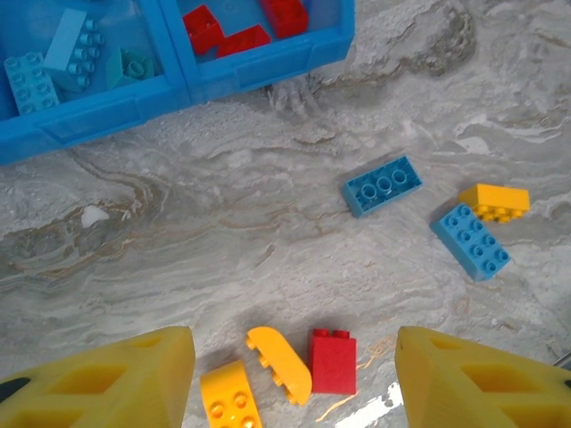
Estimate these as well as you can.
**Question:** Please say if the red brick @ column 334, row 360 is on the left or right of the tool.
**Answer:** right

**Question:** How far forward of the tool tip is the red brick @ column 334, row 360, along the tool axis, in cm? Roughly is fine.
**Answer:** approximately 11 cm

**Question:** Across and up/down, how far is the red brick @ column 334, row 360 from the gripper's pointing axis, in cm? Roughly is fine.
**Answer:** right by 3 cm / down by 13 cm

